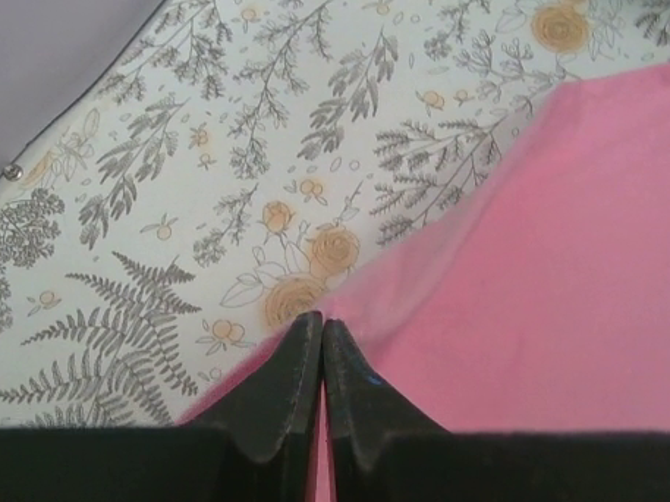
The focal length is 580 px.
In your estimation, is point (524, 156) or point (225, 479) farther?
point (524, 156)

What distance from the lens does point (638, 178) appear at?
359 millimetres

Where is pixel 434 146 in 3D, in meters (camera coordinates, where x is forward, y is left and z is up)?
(0.359, -0.062, 0.065)

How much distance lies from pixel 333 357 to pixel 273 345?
0.672ft

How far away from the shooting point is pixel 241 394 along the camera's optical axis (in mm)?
92

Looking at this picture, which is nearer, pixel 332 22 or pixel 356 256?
pixel 356 256

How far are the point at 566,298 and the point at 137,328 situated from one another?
0.244 m

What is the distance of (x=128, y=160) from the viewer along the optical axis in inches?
13.58

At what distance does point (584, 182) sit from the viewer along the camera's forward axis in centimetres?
35.6

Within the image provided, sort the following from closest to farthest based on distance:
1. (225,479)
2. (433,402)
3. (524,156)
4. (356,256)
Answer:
1. (225,479)
2. (433,402)
3. (356,256)
4. (524,156)

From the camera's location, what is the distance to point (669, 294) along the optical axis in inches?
13.25

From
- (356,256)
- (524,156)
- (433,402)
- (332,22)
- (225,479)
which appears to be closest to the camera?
(225,479)

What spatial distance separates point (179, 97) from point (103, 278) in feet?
0.401

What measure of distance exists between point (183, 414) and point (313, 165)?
0.161 metres

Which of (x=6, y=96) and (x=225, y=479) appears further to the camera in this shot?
(x=6, y=96)

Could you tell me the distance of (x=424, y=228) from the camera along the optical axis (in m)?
0.341

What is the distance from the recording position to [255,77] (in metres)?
0.367

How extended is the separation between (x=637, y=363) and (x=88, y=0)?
0.385 metres

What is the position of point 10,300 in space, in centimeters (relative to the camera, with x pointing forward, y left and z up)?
(31.5, 18.1, -2.7)

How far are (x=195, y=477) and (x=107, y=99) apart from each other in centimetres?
36.9

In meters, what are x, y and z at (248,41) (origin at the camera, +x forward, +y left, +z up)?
(0.375, 0.056, 0.136)

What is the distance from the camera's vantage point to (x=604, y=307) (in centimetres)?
33.1

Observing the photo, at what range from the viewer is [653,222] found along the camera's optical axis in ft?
1.150
